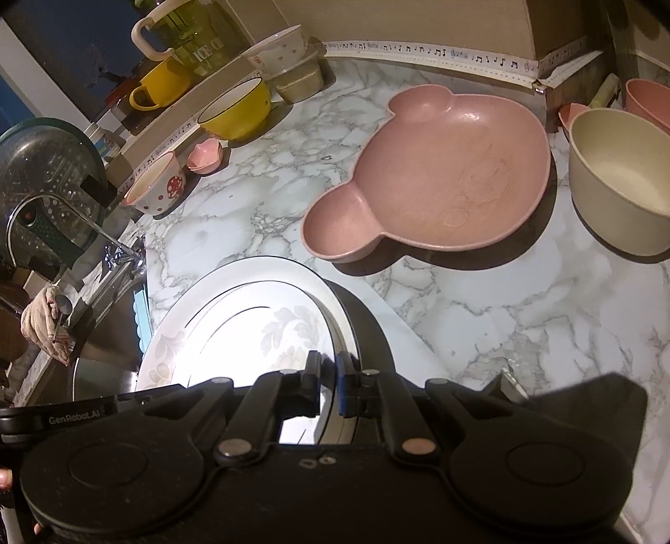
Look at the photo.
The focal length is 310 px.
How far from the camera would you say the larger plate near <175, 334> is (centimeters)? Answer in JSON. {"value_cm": 22.4}
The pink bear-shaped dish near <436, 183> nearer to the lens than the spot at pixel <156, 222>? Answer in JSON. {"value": true}
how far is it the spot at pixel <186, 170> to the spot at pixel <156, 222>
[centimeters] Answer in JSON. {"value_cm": 11.1}
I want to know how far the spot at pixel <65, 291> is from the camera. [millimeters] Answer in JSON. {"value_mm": 498}
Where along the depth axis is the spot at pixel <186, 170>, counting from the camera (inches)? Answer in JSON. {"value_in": 19.4}
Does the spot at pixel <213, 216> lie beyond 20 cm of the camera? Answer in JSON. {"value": true}
